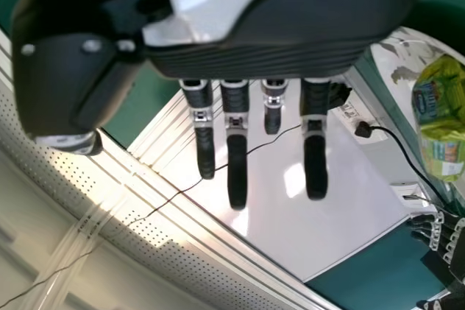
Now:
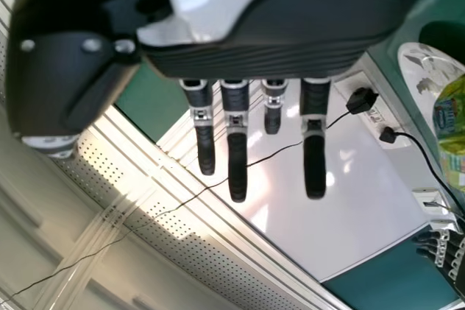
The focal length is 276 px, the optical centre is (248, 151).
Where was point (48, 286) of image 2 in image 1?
[27, 302]
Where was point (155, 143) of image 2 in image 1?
[126, 149]
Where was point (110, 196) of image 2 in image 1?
[84, 207]
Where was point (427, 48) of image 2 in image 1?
[403, 31]
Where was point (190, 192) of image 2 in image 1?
[164, 197]
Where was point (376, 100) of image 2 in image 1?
[349, 94]
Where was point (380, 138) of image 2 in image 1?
[356, 133]
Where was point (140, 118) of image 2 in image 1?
[110, 123]
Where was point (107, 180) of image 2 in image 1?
[79, 189]
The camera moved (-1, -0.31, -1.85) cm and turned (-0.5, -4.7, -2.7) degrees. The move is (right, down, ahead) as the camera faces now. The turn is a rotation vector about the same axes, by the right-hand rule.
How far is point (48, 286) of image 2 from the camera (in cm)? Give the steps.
In image 1: (27, 302)
Lens distortion: too large to triangulate
Depth by eye ≈ 57.6 cm
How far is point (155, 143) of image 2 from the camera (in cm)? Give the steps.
In image 1: (126, 149)
Lens distortion: too large to triangulate
Depth by eye ≈ 77.1 cm
